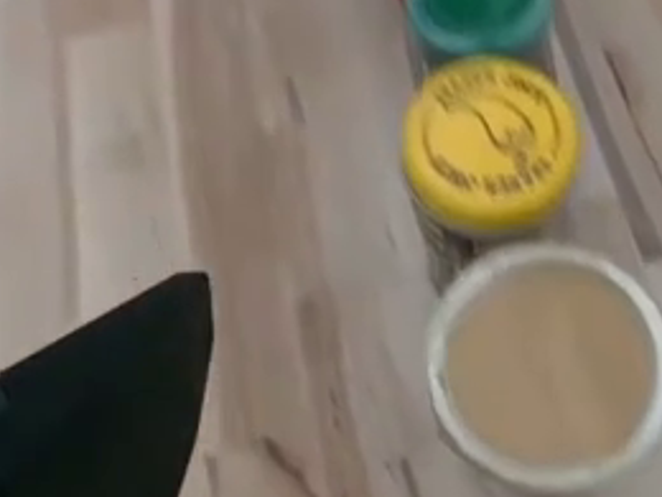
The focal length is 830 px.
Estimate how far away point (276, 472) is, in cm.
30.0
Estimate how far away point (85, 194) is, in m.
0.360
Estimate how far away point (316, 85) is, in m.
0.368
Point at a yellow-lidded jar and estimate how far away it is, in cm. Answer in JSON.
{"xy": [492, 126], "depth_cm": 22.3}
